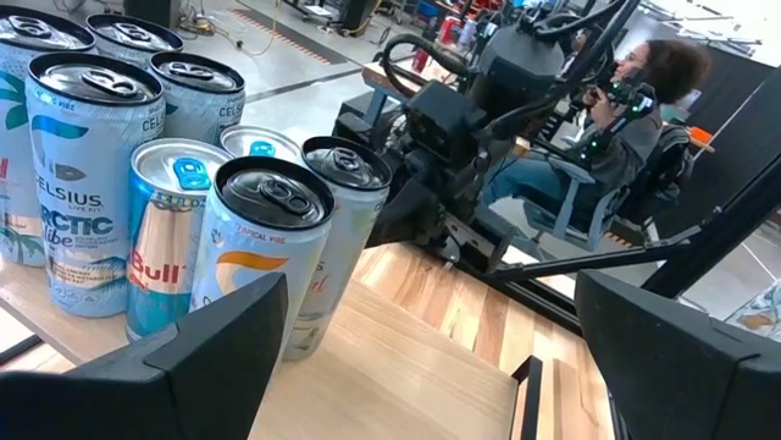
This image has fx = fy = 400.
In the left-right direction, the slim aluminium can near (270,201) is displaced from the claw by 6.4 cm to the left.
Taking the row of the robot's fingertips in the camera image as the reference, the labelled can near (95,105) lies above it.
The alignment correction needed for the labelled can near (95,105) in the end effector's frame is 14.5 cm to the left and 4.5 cm up.
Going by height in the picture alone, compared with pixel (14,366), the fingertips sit higher.
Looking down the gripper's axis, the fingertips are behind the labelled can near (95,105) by 8.8 cm.
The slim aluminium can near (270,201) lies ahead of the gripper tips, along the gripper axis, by 6.9 cm.
